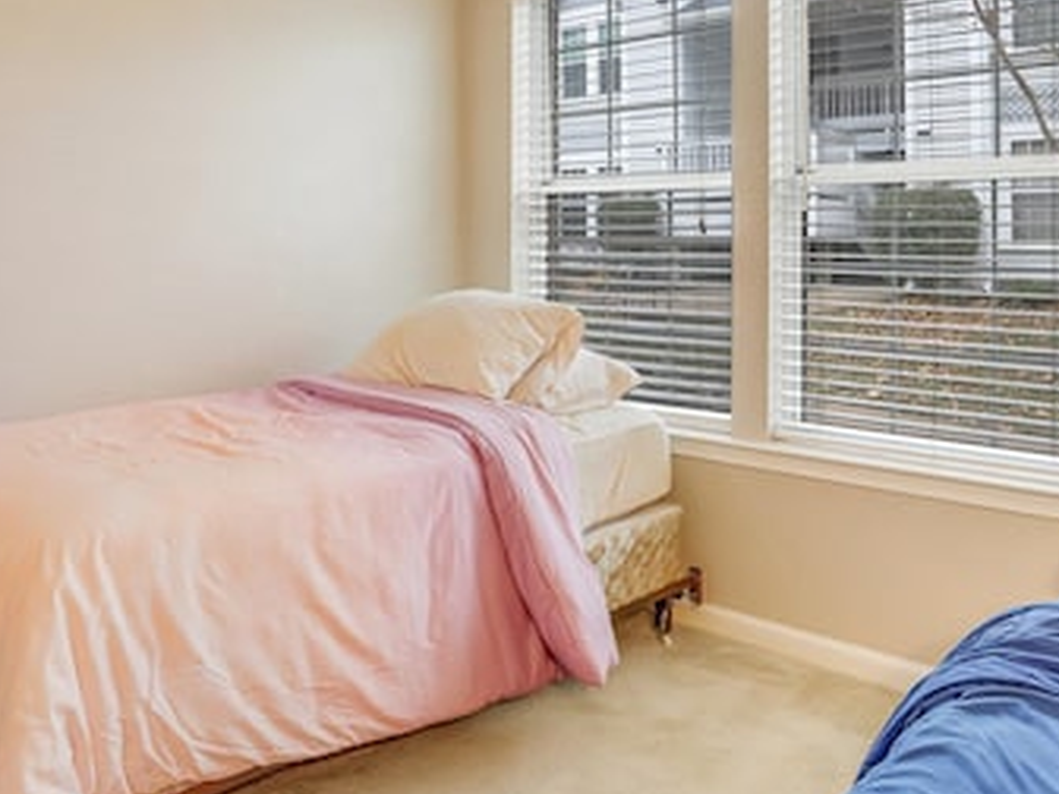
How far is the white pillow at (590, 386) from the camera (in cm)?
326.7
